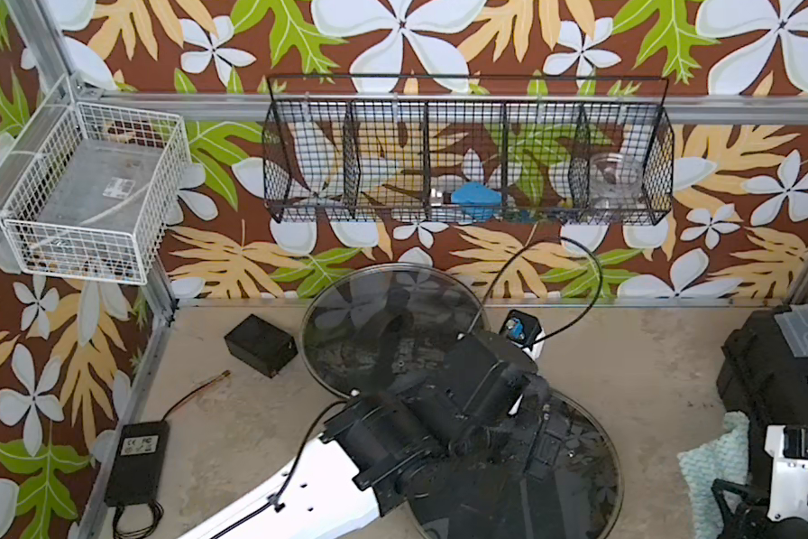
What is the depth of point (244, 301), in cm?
127.6
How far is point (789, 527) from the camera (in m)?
0.613
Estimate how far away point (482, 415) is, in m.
0.527
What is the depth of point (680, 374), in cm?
113.5
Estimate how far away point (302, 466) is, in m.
0.473
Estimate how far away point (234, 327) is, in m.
1.138
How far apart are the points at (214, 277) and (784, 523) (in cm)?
101.8
